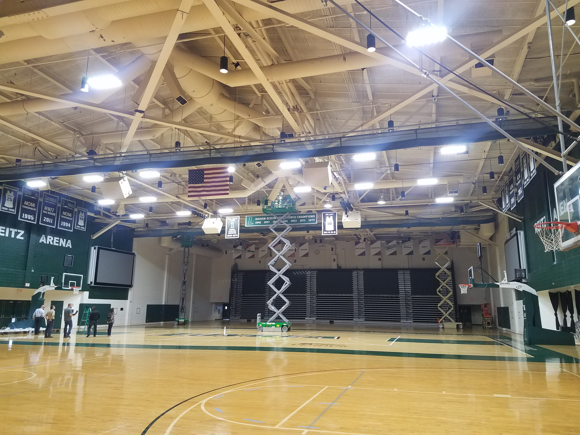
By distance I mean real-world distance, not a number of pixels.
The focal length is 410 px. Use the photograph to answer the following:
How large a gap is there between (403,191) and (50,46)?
1700 cm

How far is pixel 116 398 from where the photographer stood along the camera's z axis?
681 cm

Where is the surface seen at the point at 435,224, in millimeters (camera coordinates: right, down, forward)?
(9169, 422, 25641)

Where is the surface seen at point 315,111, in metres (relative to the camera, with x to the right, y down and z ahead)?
(0.85, -3.46, 13.33)

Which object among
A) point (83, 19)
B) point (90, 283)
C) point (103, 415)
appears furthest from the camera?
point (90, 283)

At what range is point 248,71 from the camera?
35.2 ft

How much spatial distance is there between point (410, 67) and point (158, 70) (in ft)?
19.2

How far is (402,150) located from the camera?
685 inches

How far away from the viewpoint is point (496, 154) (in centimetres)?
1767

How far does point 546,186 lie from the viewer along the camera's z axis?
596 inches

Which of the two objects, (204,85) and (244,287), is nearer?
(204,85)

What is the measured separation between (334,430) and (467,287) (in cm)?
1879

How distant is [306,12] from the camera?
33.1 ft

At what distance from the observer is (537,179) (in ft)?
52.6

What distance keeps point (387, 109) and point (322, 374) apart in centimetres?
758

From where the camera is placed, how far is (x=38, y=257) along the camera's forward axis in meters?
22.7

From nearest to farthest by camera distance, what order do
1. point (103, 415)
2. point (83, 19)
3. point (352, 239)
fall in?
point (103, 415) < point (83, 19) < point (352, 239)

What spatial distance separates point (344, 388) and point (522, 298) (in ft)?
45.9

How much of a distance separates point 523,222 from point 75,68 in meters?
19.2

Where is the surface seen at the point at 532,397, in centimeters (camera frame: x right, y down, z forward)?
(428, 318, 718)

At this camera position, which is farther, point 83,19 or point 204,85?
point 204,85

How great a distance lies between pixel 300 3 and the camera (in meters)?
8.24

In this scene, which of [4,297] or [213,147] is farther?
[4,297]
